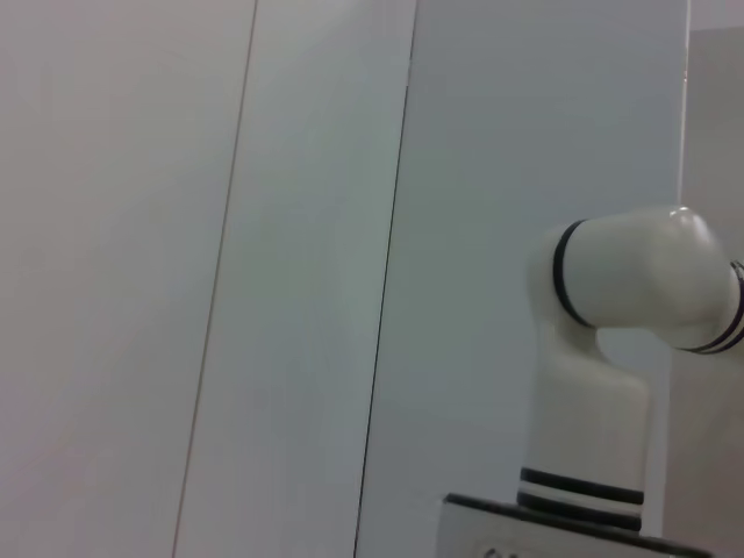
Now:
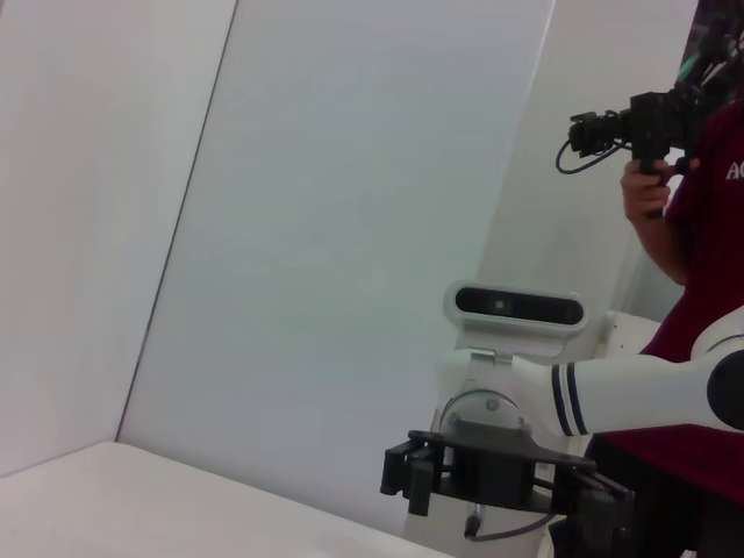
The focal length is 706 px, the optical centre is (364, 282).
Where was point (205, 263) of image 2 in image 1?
[407, 431]
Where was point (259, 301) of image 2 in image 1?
[463, 460]
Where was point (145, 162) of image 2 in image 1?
[344, 350]
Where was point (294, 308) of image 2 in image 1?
[497, 463]
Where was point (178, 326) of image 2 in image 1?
[392, 494]
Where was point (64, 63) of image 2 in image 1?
[273, 286]
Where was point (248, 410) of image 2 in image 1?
out of view
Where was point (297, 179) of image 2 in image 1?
[476, 339]
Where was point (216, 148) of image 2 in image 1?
[400, 324]
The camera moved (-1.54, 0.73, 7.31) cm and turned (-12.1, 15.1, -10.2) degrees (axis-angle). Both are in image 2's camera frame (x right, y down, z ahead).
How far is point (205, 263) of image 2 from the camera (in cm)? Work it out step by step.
Match in image 1: (407, 431)
Lens distortion: small
Without the rotation = (407, 431) rotated by (12.1, -15.1, 10.2) degrees = (206, 270)
Parallax in y = 270 - 263 = 7 px, too small to triangulate
Depth ≈ 94.4 cm
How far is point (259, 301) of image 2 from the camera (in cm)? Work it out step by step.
Match in image 1: (463, 460)
Lens distortion: small
Without the rotation = (463, 460) rotated by (12.1, -15.1, 10.2) degrees = (257, 305)
Parallax in y = 305 - 301 = 4 px, too small to triangulate
Depth ≈ 93.1 cm
